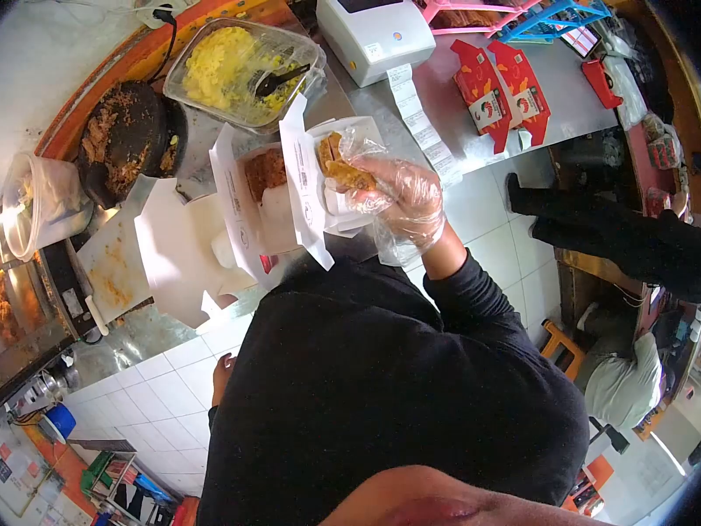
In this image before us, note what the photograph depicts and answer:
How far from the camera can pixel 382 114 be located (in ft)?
1.81

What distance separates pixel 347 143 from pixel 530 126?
0.47 m

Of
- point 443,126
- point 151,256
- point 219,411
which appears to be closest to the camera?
point 219,411

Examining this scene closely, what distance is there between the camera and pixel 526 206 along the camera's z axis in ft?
4.47

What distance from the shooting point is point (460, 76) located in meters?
0.51

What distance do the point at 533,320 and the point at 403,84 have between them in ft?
6.02

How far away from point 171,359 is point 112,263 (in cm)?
136.6

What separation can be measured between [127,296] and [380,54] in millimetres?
796

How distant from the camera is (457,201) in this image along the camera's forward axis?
57.76 inches

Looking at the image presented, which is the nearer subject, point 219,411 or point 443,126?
point 219,411

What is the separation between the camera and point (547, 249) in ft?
4.71

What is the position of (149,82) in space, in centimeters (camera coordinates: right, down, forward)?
(-46.5, -43.9, 39.5)

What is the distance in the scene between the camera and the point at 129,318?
0.54 m

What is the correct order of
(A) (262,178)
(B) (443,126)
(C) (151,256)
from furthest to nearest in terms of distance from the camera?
(B) (443,126)
(A) (262,178)
(C) (151,256)

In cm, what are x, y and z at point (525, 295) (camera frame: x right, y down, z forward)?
(119.6, 20.9, 154.8)

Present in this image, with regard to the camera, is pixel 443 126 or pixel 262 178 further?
pixel 443 126

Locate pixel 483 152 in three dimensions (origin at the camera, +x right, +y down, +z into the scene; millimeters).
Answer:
(344, -283, 590)

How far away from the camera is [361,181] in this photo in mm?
221

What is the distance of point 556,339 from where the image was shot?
1457 millimetres

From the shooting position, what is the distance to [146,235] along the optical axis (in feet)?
1.12

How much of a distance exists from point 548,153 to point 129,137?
6.169 ft

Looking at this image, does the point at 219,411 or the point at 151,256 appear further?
the point at 151,256

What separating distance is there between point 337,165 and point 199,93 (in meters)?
0.40
